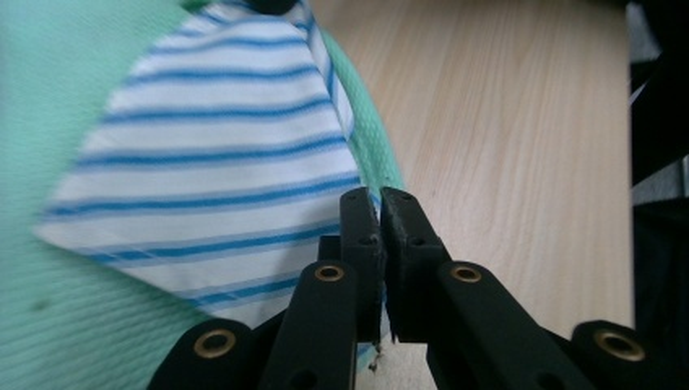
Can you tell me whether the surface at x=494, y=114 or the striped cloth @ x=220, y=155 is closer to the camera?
The striped cloth @ x=220, y=155
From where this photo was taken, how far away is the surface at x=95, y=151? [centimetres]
10.7 centimetres
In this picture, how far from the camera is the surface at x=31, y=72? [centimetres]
12.4 centimetres
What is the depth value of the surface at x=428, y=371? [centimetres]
12.5 centimetres
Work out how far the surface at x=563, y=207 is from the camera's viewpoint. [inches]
6.4 inches
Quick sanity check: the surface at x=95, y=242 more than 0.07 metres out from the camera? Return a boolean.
True
